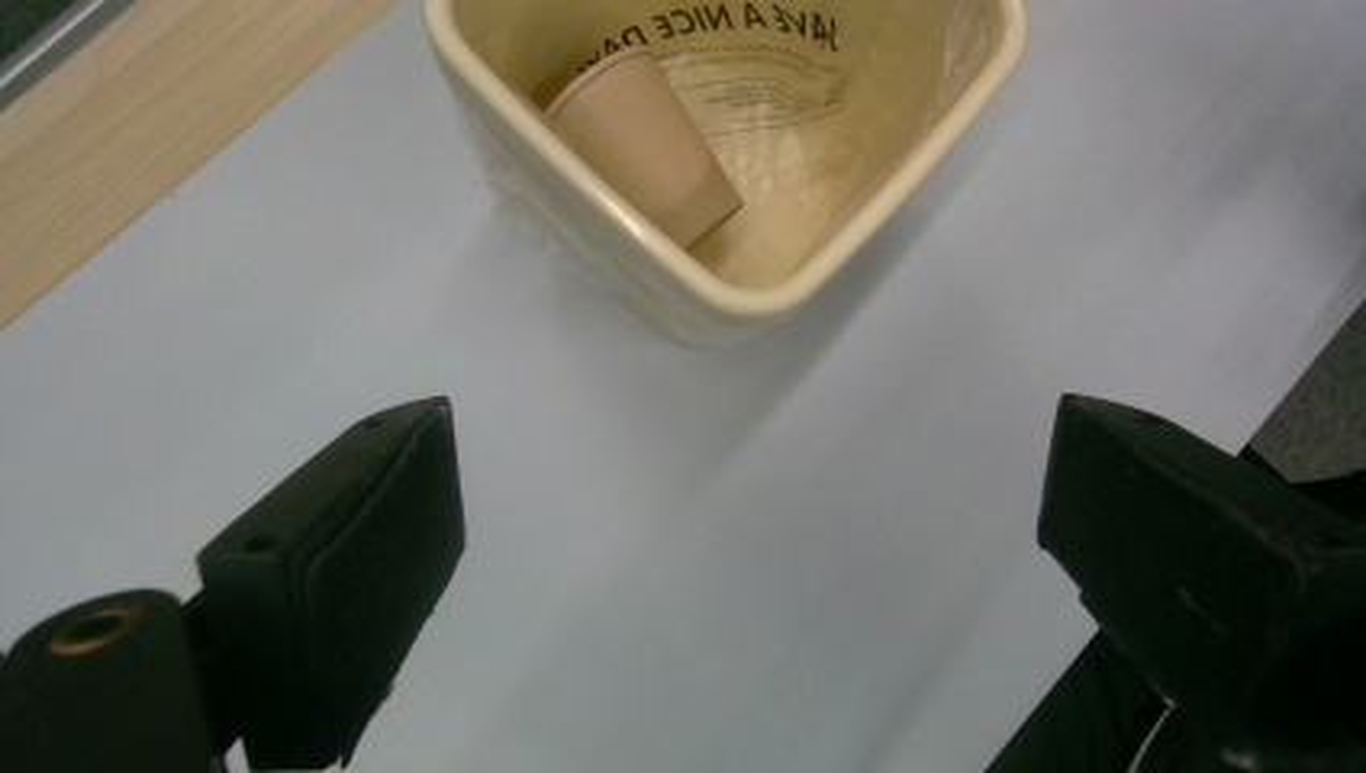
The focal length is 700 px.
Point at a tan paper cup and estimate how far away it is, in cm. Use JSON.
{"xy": [645, 143], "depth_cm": 29.2}
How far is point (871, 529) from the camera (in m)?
0.360
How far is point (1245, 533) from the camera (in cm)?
6.4
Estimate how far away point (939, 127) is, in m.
0.228
